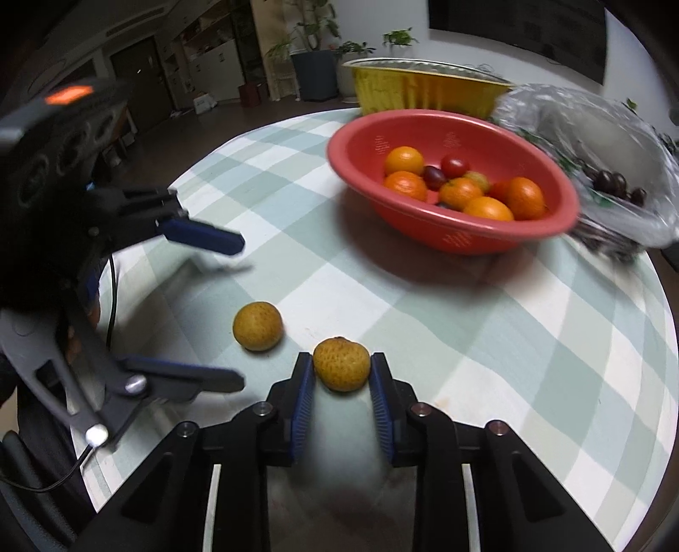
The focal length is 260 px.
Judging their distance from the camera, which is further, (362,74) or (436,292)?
(362,74)

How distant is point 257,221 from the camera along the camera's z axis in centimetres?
20.9

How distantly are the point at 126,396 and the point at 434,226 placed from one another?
164 millimetres

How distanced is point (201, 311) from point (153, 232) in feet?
0.212

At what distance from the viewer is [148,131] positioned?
3.120 meters

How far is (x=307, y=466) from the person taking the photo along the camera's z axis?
105 mm

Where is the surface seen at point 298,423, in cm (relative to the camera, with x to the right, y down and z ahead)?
(-1.3, 4.2, 7.7)

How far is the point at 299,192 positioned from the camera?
0.745 feet

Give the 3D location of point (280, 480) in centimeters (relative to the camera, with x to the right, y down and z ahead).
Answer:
(-2.9, 9.0, 10.1)

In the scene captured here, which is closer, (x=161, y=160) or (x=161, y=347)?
(x=161, y=347)

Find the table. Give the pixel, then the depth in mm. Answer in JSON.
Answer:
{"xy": [531, 340], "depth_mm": 126}

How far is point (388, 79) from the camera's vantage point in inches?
8.25

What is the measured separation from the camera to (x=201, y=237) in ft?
0.468

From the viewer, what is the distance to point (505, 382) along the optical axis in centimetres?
11.5

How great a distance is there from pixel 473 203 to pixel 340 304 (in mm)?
108

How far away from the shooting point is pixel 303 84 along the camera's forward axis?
180.8 cm

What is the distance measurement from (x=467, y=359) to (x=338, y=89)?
256.8 cm

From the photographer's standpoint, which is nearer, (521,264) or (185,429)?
(185,429)
